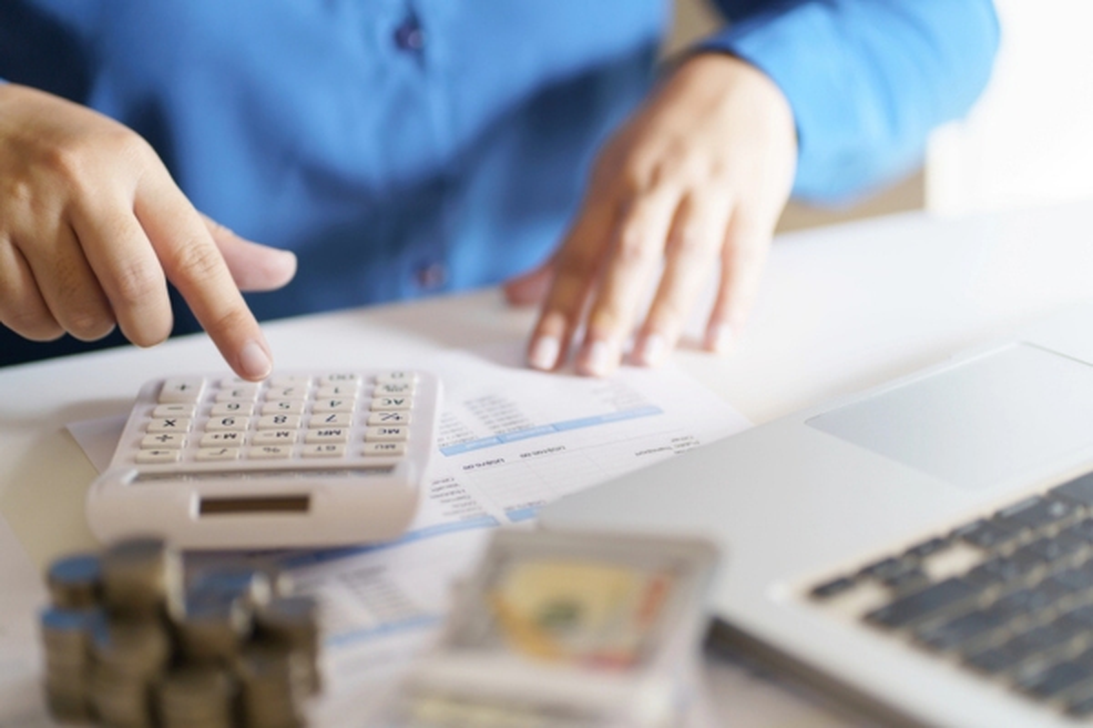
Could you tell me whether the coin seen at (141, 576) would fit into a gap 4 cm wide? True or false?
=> true
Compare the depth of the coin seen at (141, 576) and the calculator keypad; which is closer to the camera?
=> the coin
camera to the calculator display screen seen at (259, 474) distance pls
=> 58.1 cm
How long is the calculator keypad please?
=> 9.6 cm
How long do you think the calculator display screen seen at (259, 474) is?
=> 8.9 cm
